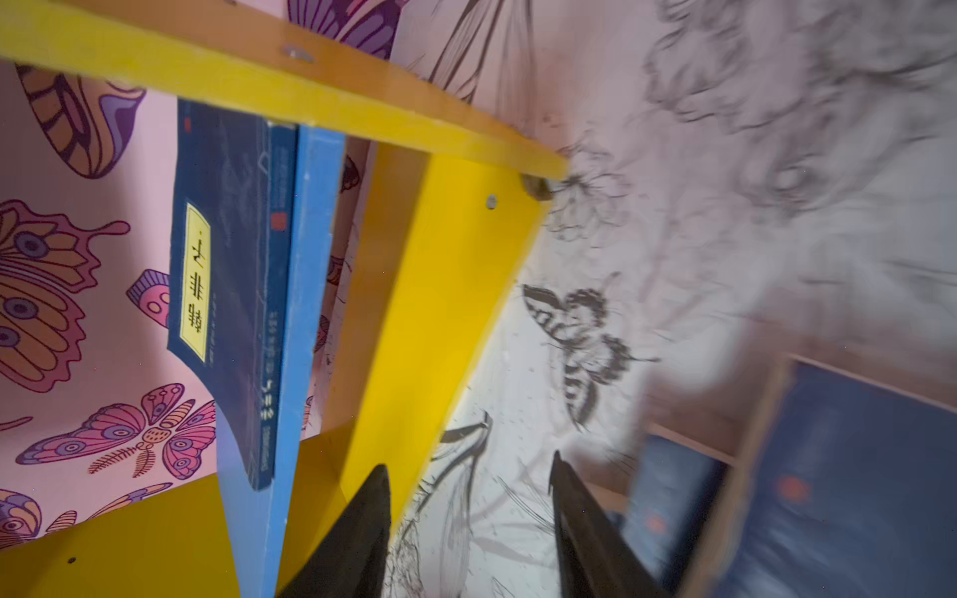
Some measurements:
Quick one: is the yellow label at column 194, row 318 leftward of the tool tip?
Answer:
yes
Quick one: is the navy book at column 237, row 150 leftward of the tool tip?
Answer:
yes
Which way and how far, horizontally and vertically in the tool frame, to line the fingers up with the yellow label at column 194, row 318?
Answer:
Left: 6.9 inches and down: 1.0 inches.
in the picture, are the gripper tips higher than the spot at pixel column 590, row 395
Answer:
No.
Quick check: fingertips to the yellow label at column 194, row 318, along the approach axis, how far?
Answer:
Approx. 5.0 inches.
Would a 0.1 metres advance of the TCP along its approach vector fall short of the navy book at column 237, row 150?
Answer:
no
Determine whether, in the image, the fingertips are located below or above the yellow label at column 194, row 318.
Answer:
Below.
